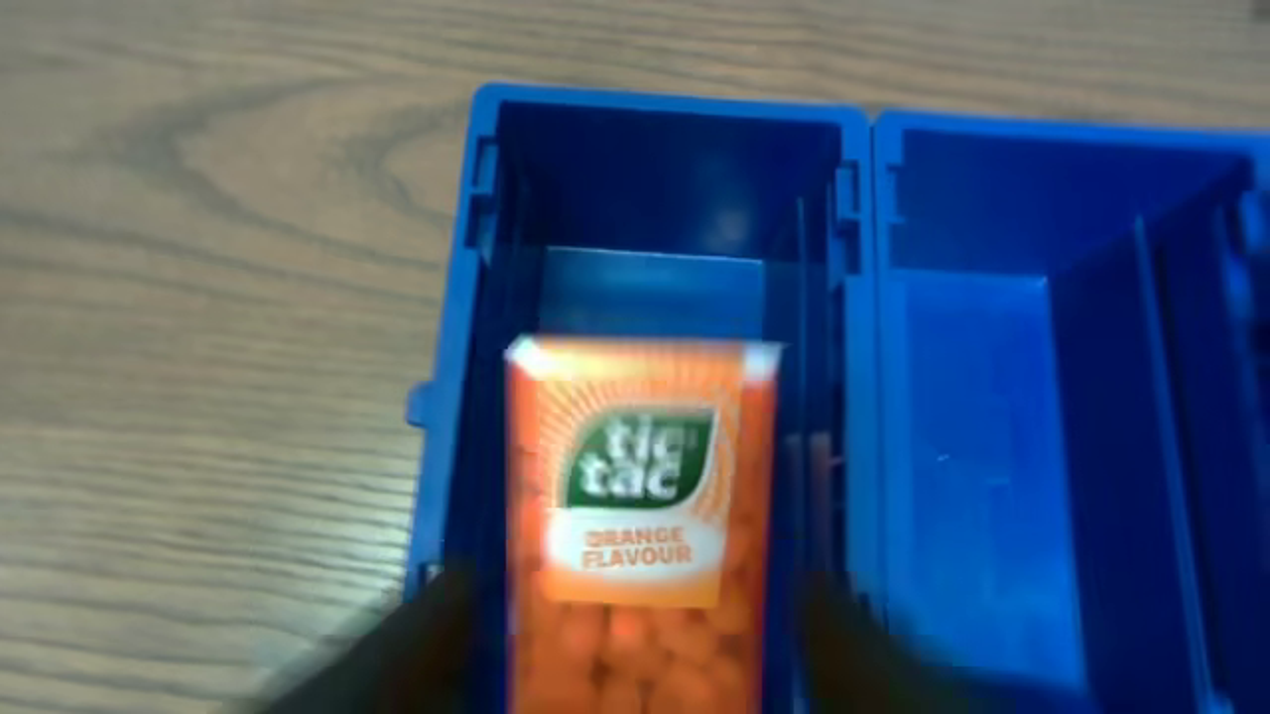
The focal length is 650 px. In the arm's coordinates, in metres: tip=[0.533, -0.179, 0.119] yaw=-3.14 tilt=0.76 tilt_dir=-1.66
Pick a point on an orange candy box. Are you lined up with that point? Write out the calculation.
Orange candy box: at (635, 526)
Going straight down, the gripper lands at: (622, 596)
Offset right in the image ≈ 0.001 m
Offset up in the image ≈ 0.010 m
Image right, in the arm's axes = (cos(yaw), sin(yaw)) = (cos(-3.14), sin(-3.14)) = (-1.000, -0.002)
Image up, in the arm's axes = (-sin(yaw), cos(yaw)) = (0.002, -1.000)
Move = offset right × image right + offset up × image up = 0.001 × (-1.000, -0.002) + 0.010 × (0.002, -1.000) = (-0.001, -0.010) m
Goal = tip + move = (0.533, -0.179) + (-0.001, -0.010) = (0.532, -0.189) m
Length of the move = √((-0.001)² + (-0.010)²) = 0.010 m
Lined up (within 0.02 m)? 0.010 < 0.02, so yes
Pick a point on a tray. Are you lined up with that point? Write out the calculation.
Tray: at (858, 298)
Going straight down, the gripper lands at: (622, 596)
Offset right in the image ≈ 0.053 m
Offset up in the image ≈ 0.063 m
Image right, in the arm's axes = (cos(yaw), sin(yaw)) = (cos(-3.14), sin(-3.14)) = (-1.000, -0.002)
Image up, in the arm's axes = (-sin(yaw), cos(yaw)) = (0.002, -1.000)
Move = offset right × image right + offset up × image up = 0.053 × (-1.000, -0.002) + 0.063 × (0.002, -1.000) = (-0.053, -0.063) m
Goal = tip + move = (0.533, -0.179) + (-0.053, -0.063) = (0.480, -0.242) m
Length of the move = √((-0.053)² + (-0.063)²) = 0.082 m
Lined up (within 0.02 m)? 0.082 ≥ 0.02, so no
